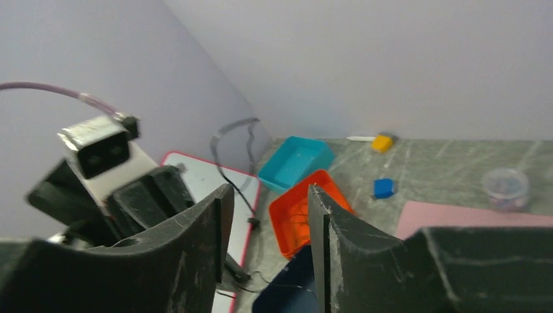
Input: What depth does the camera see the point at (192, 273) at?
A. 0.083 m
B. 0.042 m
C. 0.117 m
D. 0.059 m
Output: A.
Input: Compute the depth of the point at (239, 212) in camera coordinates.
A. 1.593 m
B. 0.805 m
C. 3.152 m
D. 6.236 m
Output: B.
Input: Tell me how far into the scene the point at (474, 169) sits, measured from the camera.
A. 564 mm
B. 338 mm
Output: A.
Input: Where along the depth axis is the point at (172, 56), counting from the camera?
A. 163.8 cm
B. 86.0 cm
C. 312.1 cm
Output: B.
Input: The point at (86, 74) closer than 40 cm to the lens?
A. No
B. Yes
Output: A.
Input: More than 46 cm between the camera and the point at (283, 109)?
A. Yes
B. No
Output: A.
